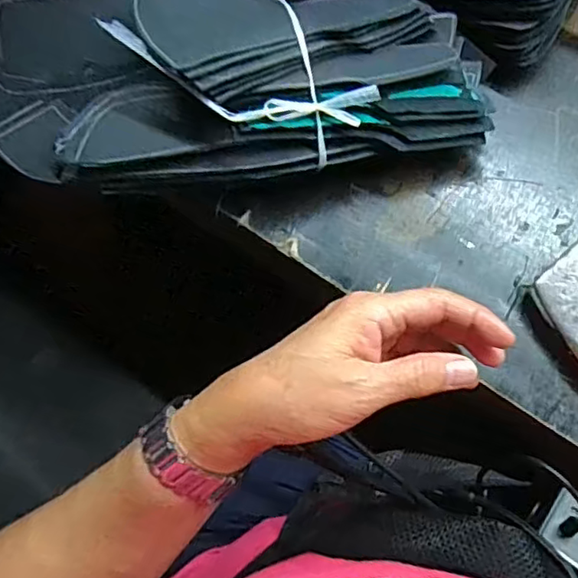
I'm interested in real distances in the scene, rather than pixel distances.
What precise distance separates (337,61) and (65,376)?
0.451 meters

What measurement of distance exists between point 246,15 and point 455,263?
7.96 inches

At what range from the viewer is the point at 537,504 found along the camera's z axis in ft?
1.310

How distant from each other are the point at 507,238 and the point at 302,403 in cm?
19.9

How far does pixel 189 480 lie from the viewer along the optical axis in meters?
0.310

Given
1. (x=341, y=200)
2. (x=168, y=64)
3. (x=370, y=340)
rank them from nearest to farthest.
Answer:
(x=370, y=340), (x=168, y=64), (x=341, y=200)

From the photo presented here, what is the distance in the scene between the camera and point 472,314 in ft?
0.999

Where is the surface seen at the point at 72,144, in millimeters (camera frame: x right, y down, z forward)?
(-126, -89, 413)

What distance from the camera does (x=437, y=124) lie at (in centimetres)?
38.2

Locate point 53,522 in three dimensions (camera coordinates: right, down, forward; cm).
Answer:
(-11.1, 11.6, 33.6)

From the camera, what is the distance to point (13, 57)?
17.76 inches

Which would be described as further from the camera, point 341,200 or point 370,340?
point 341,200

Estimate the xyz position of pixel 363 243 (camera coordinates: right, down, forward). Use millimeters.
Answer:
(53, -31, 410)

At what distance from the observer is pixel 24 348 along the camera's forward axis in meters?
0.675

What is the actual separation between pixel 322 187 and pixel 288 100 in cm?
6.6

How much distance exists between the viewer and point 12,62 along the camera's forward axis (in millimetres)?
450

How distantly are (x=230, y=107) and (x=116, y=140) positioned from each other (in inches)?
3.01

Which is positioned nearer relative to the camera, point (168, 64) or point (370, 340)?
point (370, 340)

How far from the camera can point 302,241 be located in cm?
41.7

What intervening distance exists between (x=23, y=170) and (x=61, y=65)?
0.247 ft

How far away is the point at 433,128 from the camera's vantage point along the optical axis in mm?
383

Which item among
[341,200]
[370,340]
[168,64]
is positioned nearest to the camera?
[370,340]
